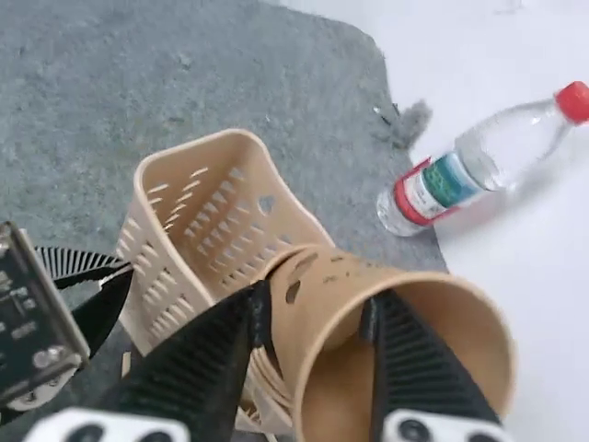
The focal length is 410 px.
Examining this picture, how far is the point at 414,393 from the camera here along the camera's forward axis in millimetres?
87

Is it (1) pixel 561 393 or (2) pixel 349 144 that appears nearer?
(1) pixel 561 393

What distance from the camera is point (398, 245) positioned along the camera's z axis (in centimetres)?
47.2

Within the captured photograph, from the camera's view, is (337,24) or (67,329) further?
(337,24)

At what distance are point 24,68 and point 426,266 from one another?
1.430 feet

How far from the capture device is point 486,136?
14.28 inches

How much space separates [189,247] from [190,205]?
59mm

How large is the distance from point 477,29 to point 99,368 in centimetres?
50.0

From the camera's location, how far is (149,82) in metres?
0.397

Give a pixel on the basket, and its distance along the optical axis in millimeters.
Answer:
(198, 197), 271 millimeters

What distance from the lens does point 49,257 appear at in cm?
20.5

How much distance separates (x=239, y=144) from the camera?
233mm

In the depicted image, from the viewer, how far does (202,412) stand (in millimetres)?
82

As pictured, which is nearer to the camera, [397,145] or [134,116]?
[134,116]

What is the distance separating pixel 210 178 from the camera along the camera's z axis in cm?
25.5

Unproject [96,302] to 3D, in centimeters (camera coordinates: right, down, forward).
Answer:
(-10.7, 4.2, 21.5)

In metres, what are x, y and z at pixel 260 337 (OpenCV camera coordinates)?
(-0.013, 0.034, 0.123)

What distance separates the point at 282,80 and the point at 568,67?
291 millimetres
